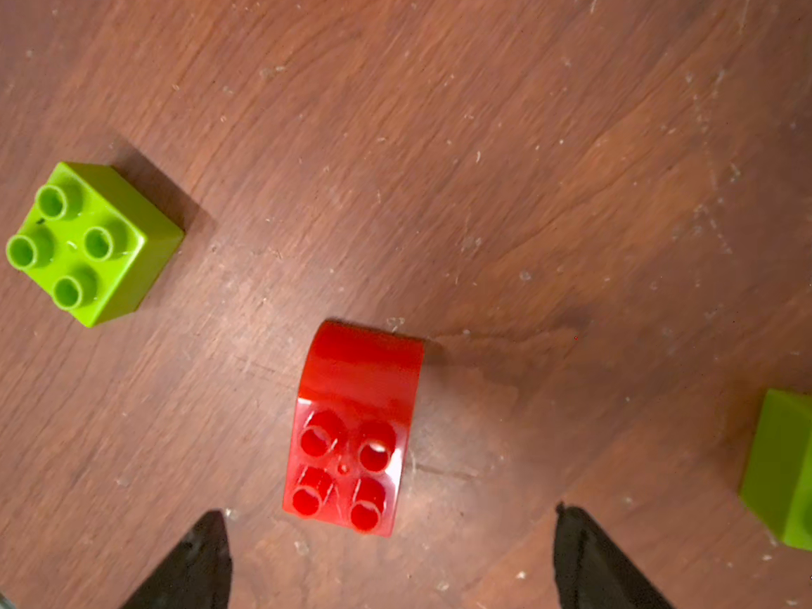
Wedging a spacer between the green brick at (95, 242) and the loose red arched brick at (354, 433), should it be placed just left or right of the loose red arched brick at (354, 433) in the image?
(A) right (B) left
B
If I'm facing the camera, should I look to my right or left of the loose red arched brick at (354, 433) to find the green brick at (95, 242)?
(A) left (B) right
B
